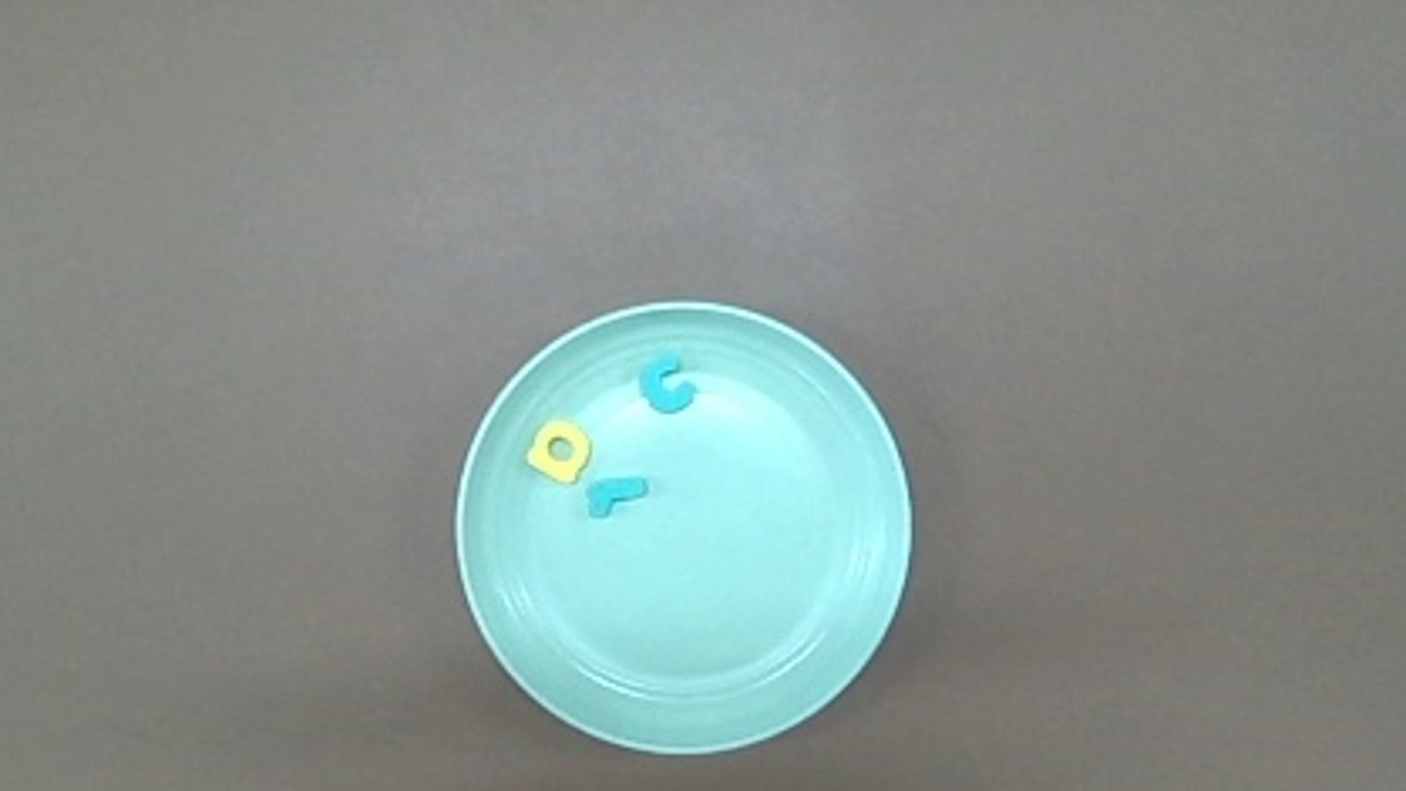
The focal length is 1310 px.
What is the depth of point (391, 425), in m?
0.586
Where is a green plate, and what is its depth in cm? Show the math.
Position in the image: (691, 614)
Endpoints: (459, 528), (909, 528)
Size in the image = 909 - 459 = 450 px
Real size ≈ 19.6 cm
Distance = focal length × real size / size in the image = 1310 × 19.6 / 450 = 57.1 cm
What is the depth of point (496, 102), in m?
0.576
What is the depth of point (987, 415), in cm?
58.9
